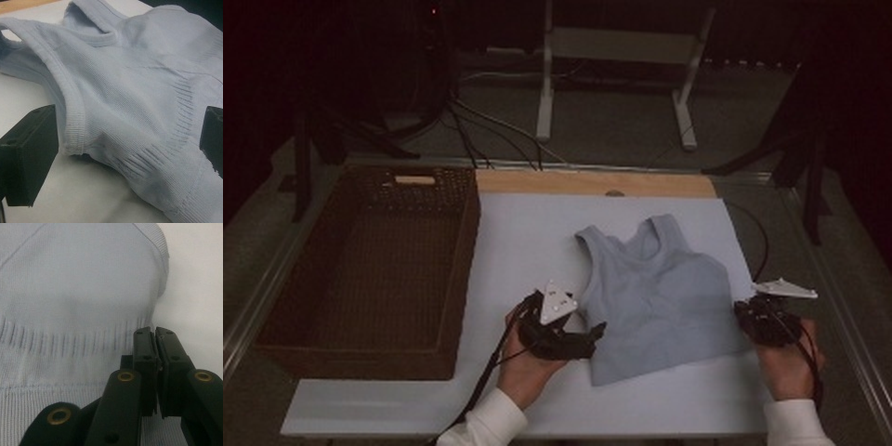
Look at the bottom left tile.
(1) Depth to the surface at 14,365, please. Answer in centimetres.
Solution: 10.1 centimetres
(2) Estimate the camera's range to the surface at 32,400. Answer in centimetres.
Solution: 9.6 centimetres
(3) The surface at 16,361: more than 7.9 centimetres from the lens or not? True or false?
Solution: True
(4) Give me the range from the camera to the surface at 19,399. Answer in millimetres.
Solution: 95 millimetres
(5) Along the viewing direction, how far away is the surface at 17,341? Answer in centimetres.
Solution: 10.6 centimetres
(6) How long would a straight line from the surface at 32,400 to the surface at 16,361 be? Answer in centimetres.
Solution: 2.0 centimetres
